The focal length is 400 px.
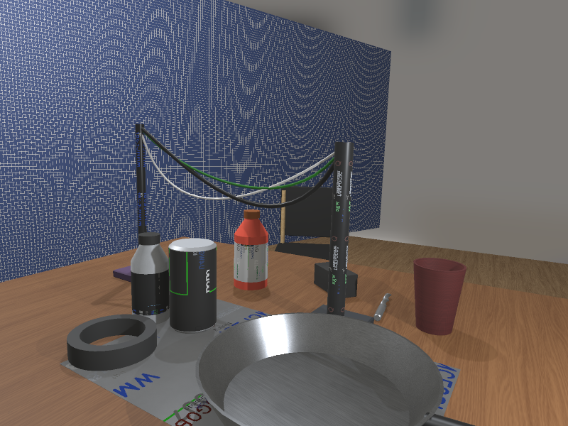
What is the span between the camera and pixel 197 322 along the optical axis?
0.55m

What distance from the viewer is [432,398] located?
1.180ft

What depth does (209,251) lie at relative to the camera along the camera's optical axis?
54.1cm

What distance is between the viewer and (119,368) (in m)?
0.46

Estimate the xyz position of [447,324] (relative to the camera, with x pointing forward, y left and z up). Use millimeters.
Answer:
(564, -232, -157)

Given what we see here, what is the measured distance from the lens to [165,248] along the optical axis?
1.02m

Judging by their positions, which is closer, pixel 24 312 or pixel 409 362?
pixel 409 362

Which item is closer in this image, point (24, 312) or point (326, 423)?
point (326, 423)

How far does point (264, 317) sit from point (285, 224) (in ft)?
7.25

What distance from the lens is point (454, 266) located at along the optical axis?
59.4 centimetres

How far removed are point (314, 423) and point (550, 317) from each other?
0.49 metres

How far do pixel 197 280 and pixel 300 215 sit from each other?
217.1cm

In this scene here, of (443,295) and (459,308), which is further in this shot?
(459,308)

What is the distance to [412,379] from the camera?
16.41 inches

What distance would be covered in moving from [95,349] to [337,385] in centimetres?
27.4

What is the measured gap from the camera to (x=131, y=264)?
0.57 metres

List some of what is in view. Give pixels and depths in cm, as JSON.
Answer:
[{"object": "cup", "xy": [437, 294], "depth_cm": 55.3}, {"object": "can", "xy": [192, 285], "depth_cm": 53.5}]

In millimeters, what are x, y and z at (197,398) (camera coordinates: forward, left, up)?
(407, 88, -190)
